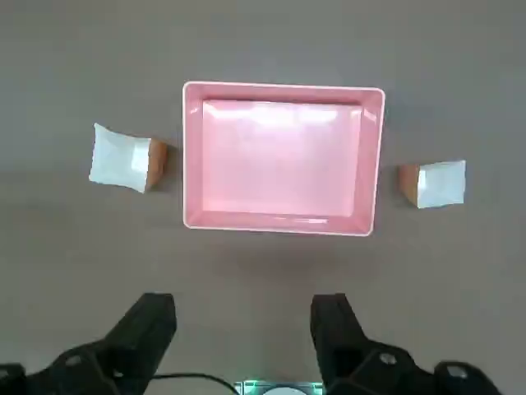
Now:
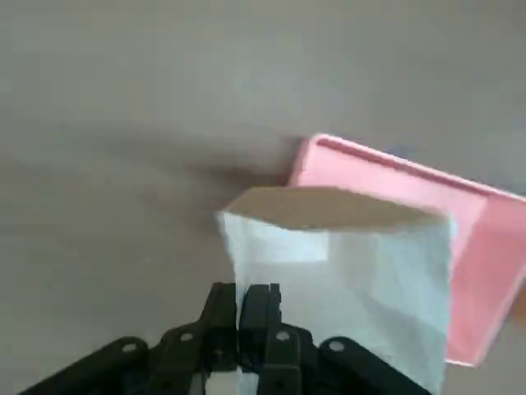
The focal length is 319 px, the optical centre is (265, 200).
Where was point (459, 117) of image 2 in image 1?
[315, 49]
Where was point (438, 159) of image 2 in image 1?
[311, 85]
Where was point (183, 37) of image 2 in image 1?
[105, 55]
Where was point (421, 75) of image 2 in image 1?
[273, 28]
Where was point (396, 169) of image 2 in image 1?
[281, 102]
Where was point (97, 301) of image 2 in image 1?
[97, 259]
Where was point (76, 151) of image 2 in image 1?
[58, 152]
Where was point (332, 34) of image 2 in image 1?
[200, 21]
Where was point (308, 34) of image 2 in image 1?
[184, 27]
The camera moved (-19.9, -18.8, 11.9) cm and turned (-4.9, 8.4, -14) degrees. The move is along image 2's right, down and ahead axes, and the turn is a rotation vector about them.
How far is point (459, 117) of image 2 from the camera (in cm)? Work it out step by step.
Match in image 1: (315, 49)
Lens distortion: small
Without the rotation = (315, 49) rotated by (4.9, -8.4, 14) degrees = (308, 30)
Disparity in x = 308 - 459 = -151 px
Pixels from centre = 308 - 265 = 43 px
Depth = (focal length * move right - pixels from centre * move ahead) / disparity = (319 * (-19.9) - 43 * 11.9) / (-151) = (-6348.1 - 511.7) / (-151) = -6859.8 / (-151) = 45.4 cm
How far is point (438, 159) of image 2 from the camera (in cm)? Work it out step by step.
Match in image 1: (311, 85)
Lens distortion: small
Without the rotation = (311, 85) rotated by (4.9, -8.4, 14) degrees = (295, 65)
Disparity in x = 295 - 438 = -143 px
Pixels from centre = 295 - 265 = 30 px
Depth = (focal length * move right - pixels from centre * move ahead) / disparity = (319 * (-19.9) - 30 * 11.9) / (-143) = (-6348.1 - 357) / (-143) = -6705.1 / (-143) = 46.9 cm
